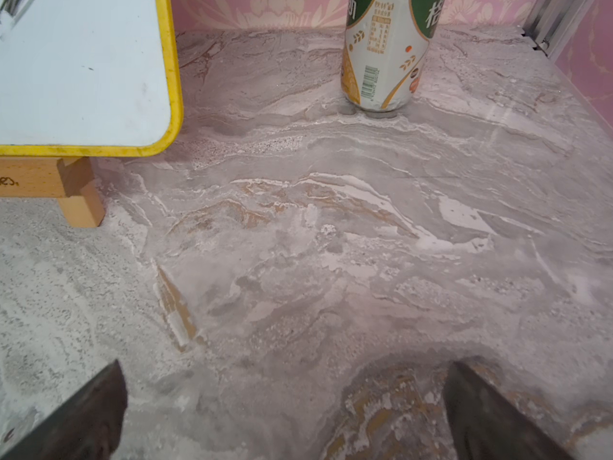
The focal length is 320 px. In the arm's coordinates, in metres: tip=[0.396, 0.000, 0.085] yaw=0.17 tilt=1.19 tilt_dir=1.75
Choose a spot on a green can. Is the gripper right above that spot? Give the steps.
Green can: at (393, 13)
Where the gripper would land: (284, 426)
Error right in the image ~ 0.073 m
Error up in the image ~ 0.200 m
Image right, in the arm's axes = (cos(yaw), sin(yaw)) = (cos(0.17), sin(0.17)) = (0.986, 0.169)
Image up, in the arm's axes = (-sin(yaw), cos(yaw)) = (-0.169, 0.986)
Move = error right * image right + error up * image up = 0.073 * (0.986, 0.169) + 0.200 * (-0.169, 0.986) = (0.038, 0.210) m
New position = tip + move = (0.396, 0.000) + (0.038, 0.210) = (0.434, 0.210) m
Distance to move = sqrt(0.038**2 + 0.210**2) = 0.213 m
Lined up (within 0.02 m)? 0.213 >= 0.02, so no
